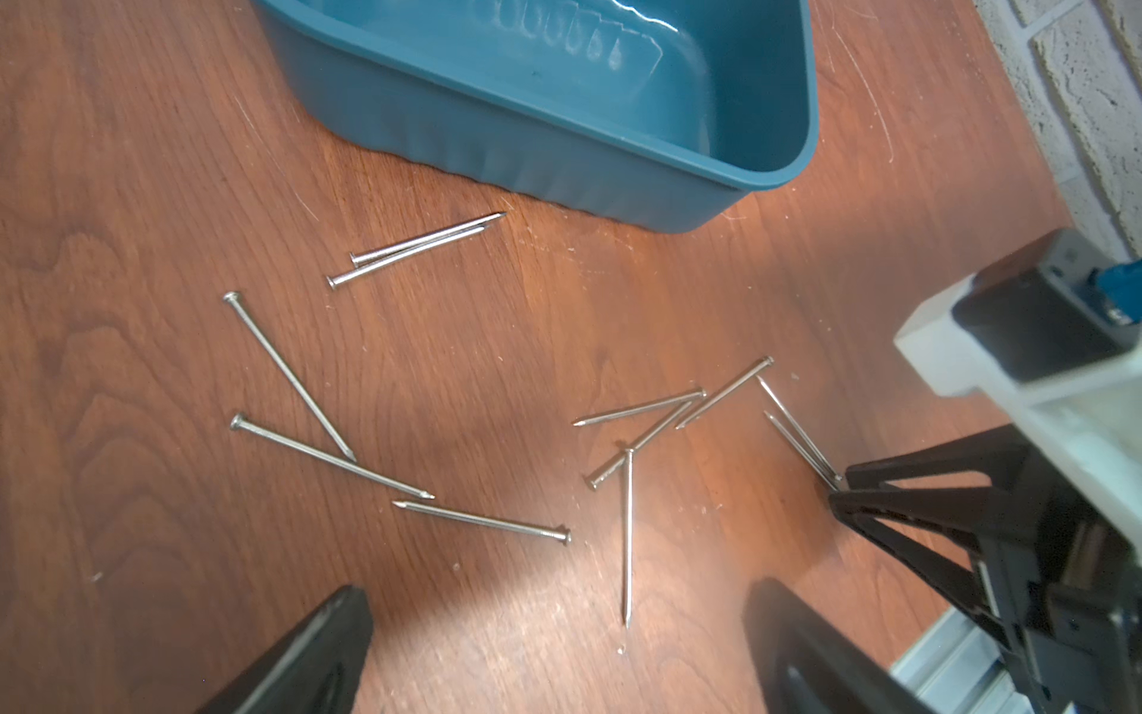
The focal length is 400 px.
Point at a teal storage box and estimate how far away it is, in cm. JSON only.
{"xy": [628, 112], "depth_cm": 23.5}
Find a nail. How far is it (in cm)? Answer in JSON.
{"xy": [232, 296], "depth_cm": 15.1}
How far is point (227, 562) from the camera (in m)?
0.139
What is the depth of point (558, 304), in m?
0.200
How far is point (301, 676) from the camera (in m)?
0.069
